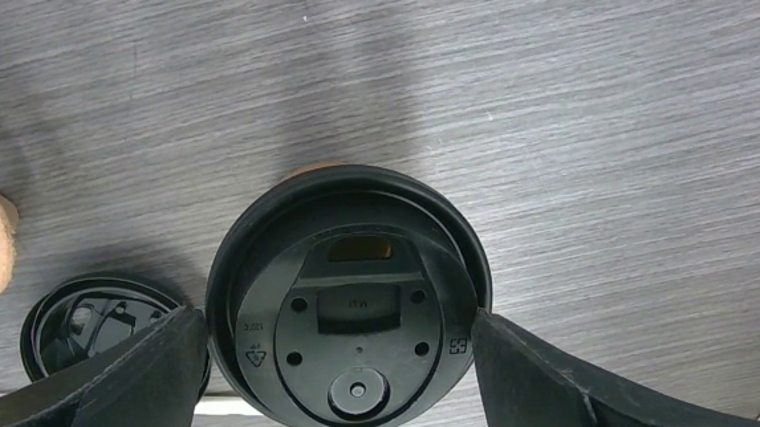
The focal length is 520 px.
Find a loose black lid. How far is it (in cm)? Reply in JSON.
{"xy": [90, 328], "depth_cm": 26.3}
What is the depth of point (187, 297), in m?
0.26
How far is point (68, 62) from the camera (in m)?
0.22
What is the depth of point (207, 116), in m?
0.23
